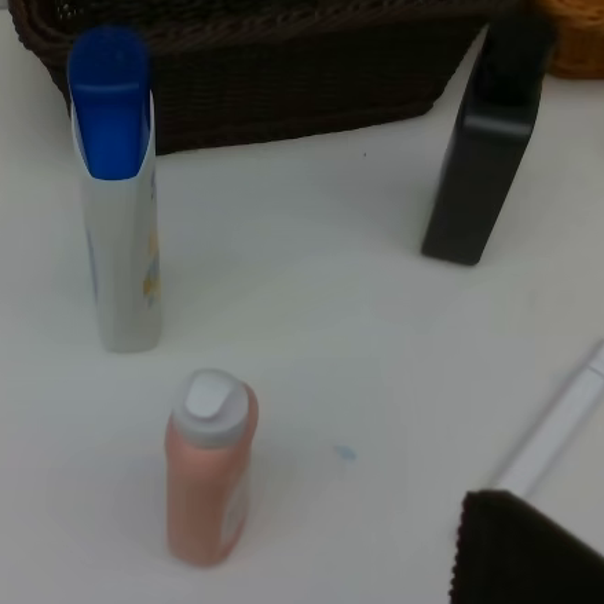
Query: Does the extended centerline of the gripper come within 2 inches of the blue-capped bottle at column 117, row 190? True or false?
Result: True.
Query: Range to the marker?
Result: 16.8 inches.
Query: Determine whether the black bottle at column 484, row 150 is positioned to the right of the gripper in the frame. True or false?
Result: True.
Query: sideways offset the marker vs gripper
Result: Right by 7.4 inches.
Query: How much farther forward along the approach axis is the pink bottle at column 211, row 468 than the fingertips?
Result: 6.4 inches.
